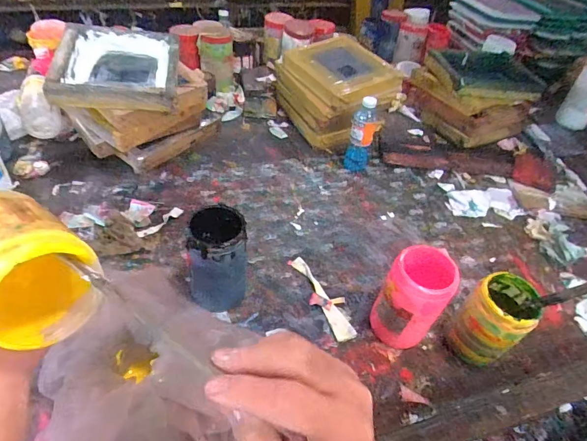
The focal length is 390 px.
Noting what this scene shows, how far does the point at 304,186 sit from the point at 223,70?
516 millimetres

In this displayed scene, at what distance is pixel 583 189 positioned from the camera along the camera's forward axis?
3.361 ft

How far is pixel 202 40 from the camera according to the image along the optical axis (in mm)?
1155

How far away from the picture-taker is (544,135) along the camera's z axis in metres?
1.167

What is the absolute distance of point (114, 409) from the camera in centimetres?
40.1

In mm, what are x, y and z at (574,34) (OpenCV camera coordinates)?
(1064, -705, 1488)

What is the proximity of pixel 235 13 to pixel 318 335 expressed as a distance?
1.711 m

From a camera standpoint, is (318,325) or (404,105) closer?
(318,325)

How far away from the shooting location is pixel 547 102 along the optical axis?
4.853 ft

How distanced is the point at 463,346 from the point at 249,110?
32.91 inches

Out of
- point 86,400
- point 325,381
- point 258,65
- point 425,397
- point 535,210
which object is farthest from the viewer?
point 258,65

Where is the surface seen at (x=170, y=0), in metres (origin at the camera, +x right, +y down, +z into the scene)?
(-0.537, -0.964, 1.721)

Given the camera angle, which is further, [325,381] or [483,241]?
[483,241]

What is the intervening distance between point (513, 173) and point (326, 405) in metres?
1.014

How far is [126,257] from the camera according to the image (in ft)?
2.441

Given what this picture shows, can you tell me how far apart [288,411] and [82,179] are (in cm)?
85.2

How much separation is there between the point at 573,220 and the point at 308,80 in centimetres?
72.5

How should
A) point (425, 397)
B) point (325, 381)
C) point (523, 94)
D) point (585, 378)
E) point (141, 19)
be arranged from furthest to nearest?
point (141, 19)
point (523, 94)
point (585, 378)
point (425, 397)
point (325, 381)

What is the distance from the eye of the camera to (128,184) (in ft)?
2.931

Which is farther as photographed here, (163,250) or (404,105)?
(404,105)

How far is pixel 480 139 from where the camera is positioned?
1133mm

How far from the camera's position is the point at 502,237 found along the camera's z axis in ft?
2.928

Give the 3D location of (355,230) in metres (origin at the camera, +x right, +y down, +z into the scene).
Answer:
(0.135, 0.021, 0.860)
